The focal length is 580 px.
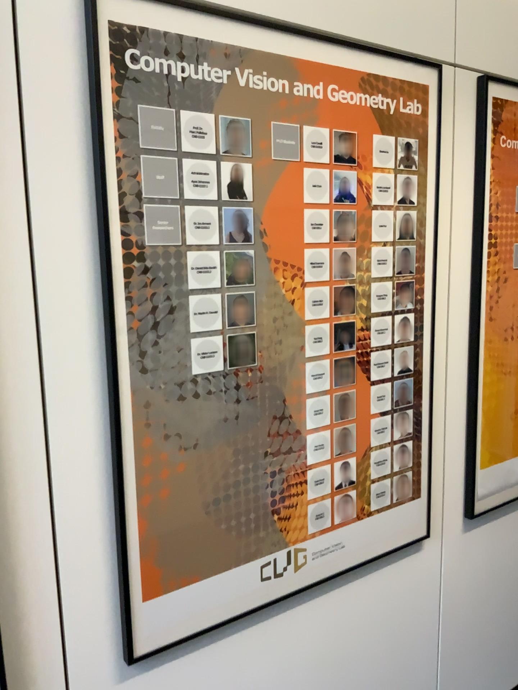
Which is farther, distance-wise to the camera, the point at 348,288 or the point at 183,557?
the point at 348,288

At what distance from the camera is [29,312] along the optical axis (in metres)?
1.01

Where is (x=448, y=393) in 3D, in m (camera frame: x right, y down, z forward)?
(0.55, 0.16, 1.68)

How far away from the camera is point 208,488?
124cm

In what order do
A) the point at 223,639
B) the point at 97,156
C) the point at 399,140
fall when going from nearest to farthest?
the point at 97,156
the point at 223,639
the point at 399,140

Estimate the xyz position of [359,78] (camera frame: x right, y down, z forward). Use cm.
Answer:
(24, -60, 135)

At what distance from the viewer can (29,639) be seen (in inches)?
42.5

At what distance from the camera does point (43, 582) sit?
1.08m

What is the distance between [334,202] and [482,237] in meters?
0.58

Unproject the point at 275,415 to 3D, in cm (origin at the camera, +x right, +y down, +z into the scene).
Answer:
(4, 18, 132)

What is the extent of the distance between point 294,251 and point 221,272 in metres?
0.19

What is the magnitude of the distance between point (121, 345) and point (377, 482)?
809 mm

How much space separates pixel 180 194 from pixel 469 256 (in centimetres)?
93

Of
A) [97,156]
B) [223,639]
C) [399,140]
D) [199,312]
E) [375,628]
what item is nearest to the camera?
[97,156]

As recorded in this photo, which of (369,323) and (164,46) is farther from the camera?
(369,323)

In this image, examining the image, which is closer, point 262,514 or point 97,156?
point 97,156

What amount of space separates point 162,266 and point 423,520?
43.2 inches

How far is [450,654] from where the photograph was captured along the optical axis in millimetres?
1854

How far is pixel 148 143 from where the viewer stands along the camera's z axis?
1.08 meters

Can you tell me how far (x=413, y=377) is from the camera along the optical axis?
1.57m

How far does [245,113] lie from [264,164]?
109 mm

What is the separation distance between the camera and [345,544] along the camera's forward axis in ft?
4.89

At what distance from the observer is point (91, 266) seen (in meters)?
1.07
